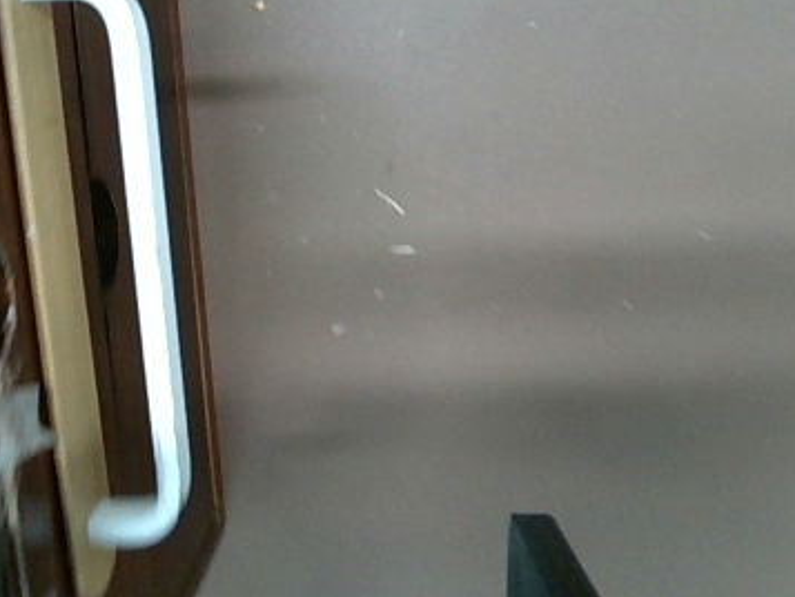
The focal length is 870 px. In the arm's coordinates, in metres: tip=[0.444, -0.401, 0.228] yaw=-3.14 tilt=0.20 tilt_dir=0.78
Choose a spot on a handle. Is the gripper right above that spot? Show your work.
Handle: pixel (143, 252)
Where the gripper would land: (361, 238)
Error right in the picture ≈ -0.044 m
Error up in the picture ≈ 0.036 m
Picture right, in the arm's axes = (cos(yaw), sin(yaw)) = (cos(-3.14), sin(-3.14)) = (-1.000, -0.002)
Picture up, in the arm's axes = (-sin(yaw), cos(yaw)) = (0.002, -1.000)
Move = error right × picture right + error up × picture up = -0.044 × (-1.000, -0.002) + 0.036 × (0.002, -1.000) = (0.044, -0.036) m
New position = tip + move = (0.444, -0.401) + (0.044, -0.036) = (0.488, -0.437) m
Distance to move = √(0.044² + (-0.036)²) = 0.057 m
Lined up (within 0.02 m)? 0.057 ≥ 0.02, so no
